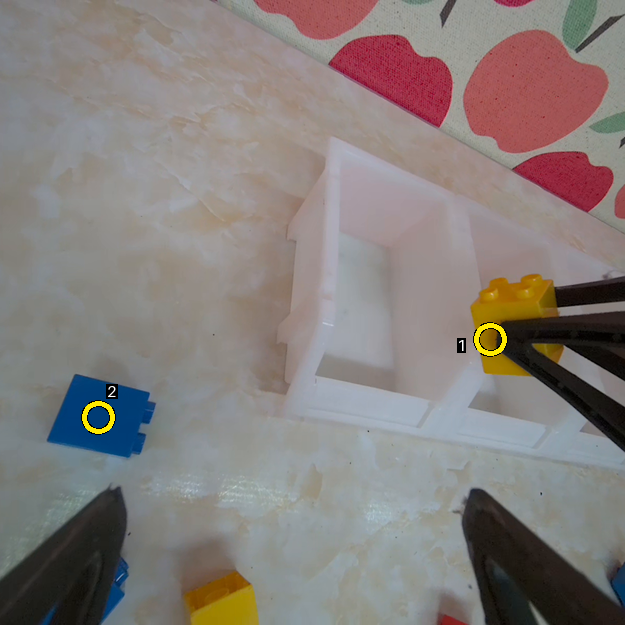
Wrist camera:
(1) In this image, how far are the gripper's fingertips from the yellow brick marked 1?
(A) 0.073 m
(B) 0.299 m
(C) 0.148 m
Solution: (C) 0.148 m
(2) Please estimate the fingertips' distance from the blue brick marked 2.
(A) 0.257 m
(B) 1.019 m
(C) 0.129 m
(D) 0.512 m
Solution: (C) 0.129 m
